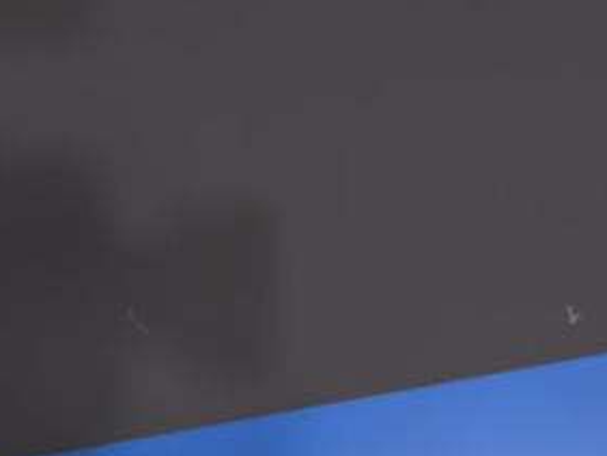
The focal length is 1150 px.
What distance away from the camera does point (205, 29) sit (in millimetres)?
295

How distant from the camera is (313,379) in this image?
27.2 centimetres

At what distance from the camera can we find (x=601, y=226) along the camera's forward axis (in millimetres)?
281

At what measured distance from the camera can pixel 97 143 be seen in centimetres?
28.8
